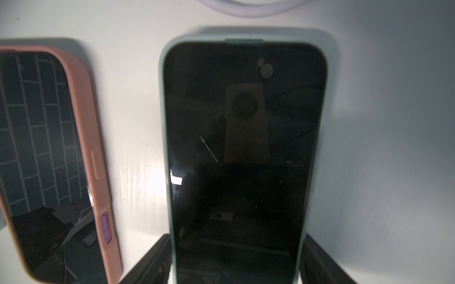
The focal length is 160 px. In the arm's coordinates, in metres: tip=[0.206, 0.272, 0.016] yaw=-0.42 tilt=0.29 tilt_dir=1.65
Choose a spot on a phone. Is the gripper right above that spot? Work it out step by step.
Phone: pixel (56, 195)
Going straight down, the gripper lands at: (231, 231)
Error right in the image ≈ -0.109 m
Error up in the image ≈ 0.020 m
Image right, in the arm's axes = (cos(yaw), sin(yaw)) = (cos(-0.42), sin(-0.42)) = (0.913, -0.408)
Image up, in the arm's axes = (-sin(yaw), cos(yaw)) = (0.408, 0.913)
Move = error right * image right + error up * image up = -0.109 * (0.913, -0.408) + 0.020 * (0.408, 0.913) = (-0.091, 0.063) m
Target = tip + move = (0.206, 0.272) + (-0.091, 0.063) = (0.115, 0.335) m
Distance to move = sqrt((-0.091)^2 + 0.063^2) = 0.111 m
Lined up (within 0.02 m)? 0.111 >= 0.02, so no
